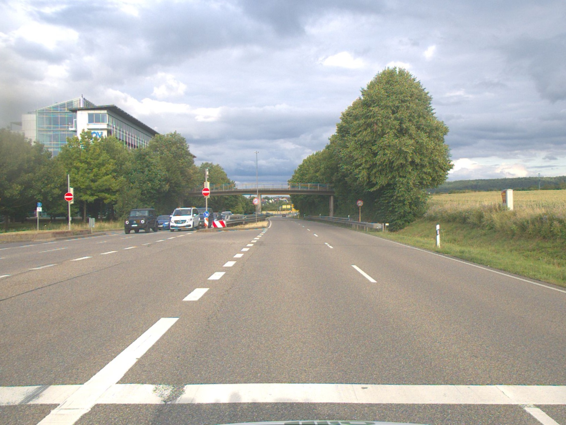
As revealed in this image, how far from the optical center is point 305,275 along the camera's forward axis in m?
13.8

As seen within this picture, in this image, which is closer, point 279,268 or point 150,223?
point 279,268

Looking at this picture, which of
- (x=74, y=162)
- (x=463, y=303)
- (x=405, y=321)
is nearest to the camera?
(x=405, y=321)

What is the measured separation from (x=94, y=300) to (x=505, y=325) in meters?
6.64

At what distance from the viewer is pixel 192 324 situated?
307 inches

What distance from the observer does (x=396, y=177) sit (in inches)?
1845

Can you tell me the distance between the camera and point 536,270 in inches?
581

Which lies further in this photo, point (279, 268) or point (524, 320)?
point (279, 268)

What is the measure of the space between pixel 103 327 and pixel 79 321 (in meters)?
0.52

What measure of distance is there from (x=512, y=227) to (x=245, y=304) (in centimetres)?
1896

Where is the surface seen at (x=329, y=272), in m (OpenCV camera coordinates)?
(1.17, 1.46, 14.44)

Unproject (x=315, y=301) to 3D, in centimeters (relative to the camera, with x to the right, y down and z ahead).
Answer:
(56, 145, 975)

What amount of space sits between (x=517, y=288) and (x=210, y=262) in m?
8.83

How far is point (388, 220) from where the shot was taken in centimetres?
4919

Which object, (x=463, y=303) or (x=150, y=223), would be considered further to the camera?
(x=150, y=223)

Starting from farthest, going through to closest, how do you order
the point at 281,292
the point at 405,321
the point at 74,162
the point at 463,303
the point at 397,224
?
the point at 74,162 > the point at 397,224 > the point at 281,292 > the point at 463,303 > the point at 405,321

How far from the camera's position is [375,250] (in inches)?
903

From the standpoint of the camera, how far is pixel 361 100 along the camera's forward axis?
4933 centimetres

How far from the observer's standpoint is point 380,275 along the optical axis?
1390 centimetres

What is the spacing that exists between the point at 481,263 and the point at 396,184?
1178 inches

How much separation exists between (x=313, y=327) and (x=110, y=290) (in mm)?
5150

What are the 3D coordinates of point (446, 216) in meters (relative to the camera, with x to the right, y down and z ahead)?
(11.07, 0.28, 38.27)

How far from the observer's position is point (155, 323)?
793cm
